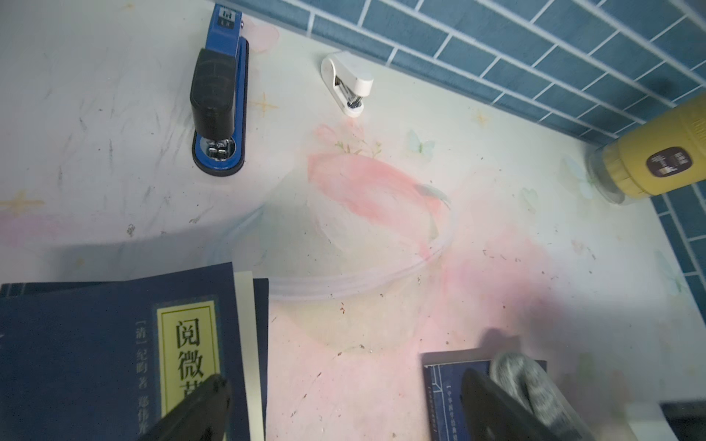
(1) Does the gap between the lens and point (566, 302) exceed 200 millimeters?
Solution: Yes
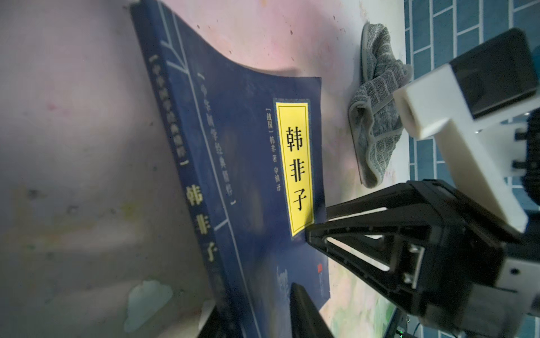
(2) Does the gap between the lens and point (328, 179) exceed 100 millimeters?
Solution: Yes
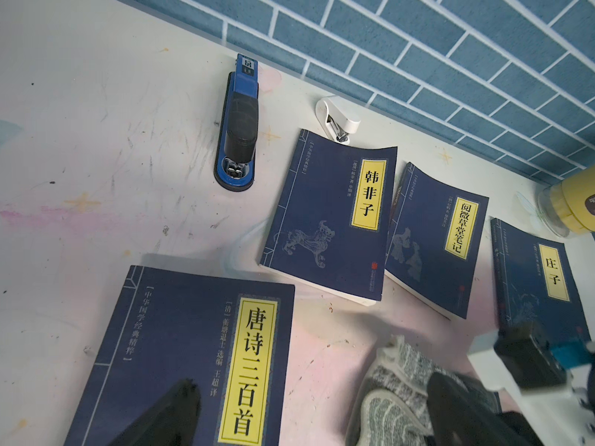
(3) Does the gap between the lens and point (116, 208) exceed 340 millimeters?
Solution: No
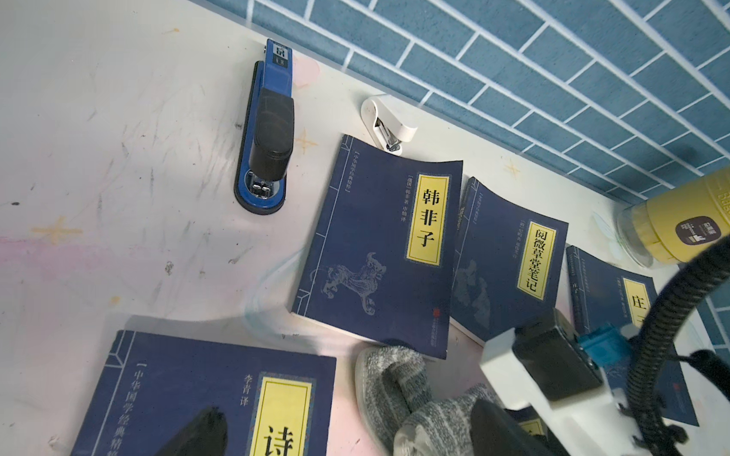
(4) Does the gap between the lens and point (246, 385) exceed 100 millimeters?
Solution: Yes
